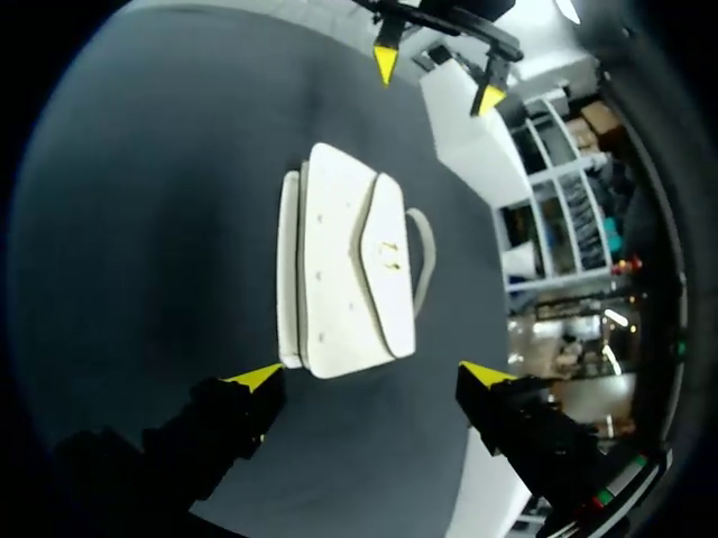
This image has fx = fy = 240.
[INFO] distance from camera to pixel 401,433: 27.2cm
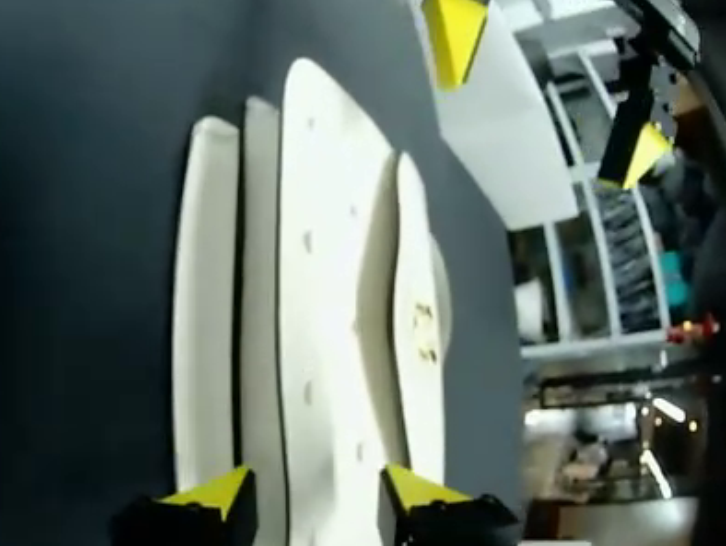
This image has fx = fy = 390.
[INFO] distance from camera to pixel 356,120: 16.8cm
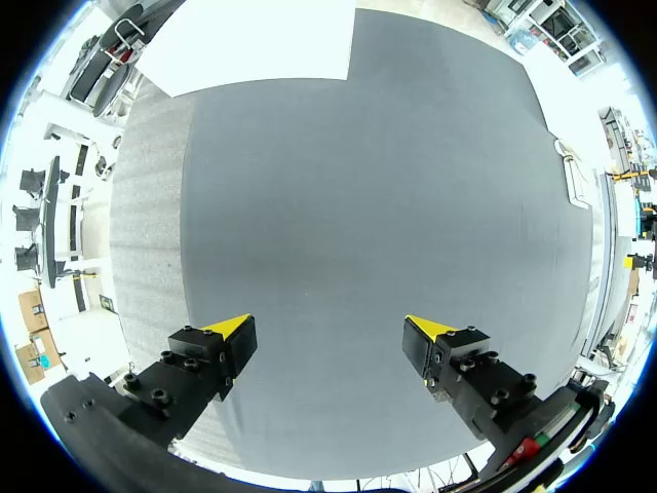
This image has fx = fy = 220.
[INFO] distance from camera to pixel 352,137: 30.7cm
